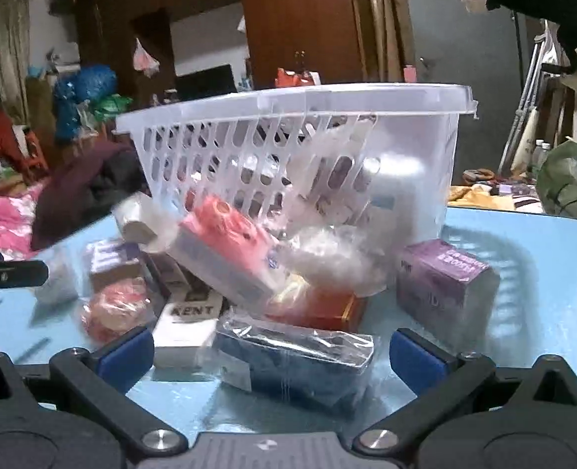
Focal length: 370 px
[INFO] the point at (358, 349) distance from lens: 14.3 cm.
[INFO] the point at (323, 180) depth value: 22.3 cm.
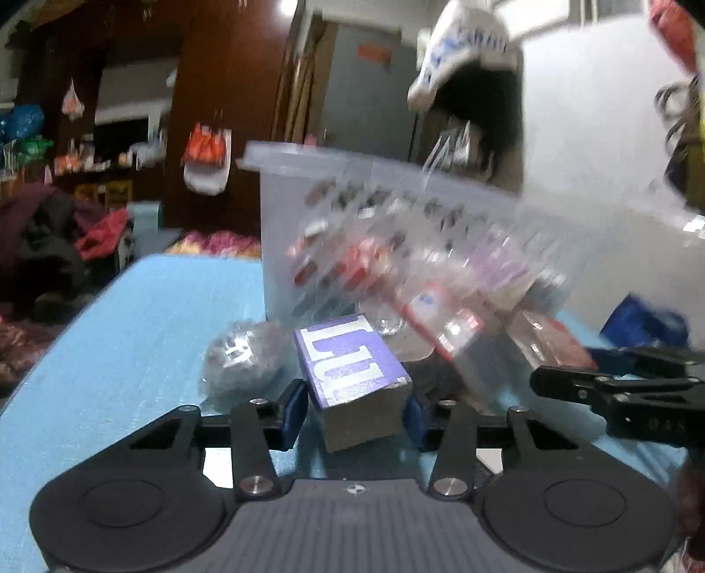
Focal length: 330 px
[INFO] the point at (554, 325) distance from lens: 20.8 cm.
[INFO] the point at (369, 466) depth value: 14.8 cm.
